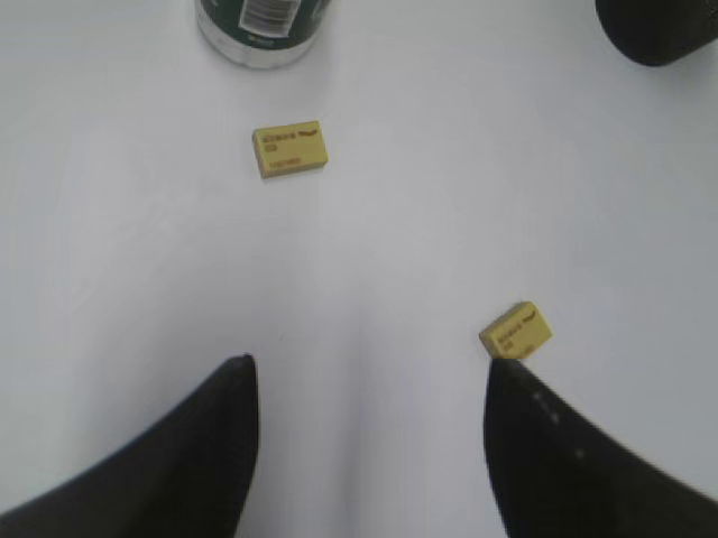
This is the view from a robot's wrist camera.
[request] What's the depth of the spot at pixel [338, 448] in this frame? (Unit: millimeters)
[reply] 250 mm.
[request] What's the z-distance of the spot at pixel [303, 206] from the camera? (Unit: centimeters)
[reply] 26.2 cm.
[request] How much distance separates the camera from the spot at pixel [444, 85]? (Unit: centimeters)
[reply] 30.1 cm.
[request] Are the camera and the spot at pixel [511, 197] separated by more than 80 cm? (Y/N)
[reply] N.
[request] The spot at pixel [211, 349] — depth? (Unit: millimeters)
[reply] 238 mm.
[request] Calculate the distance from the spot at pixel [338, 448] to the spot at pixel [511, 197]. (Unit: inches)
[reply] 6.3 in.
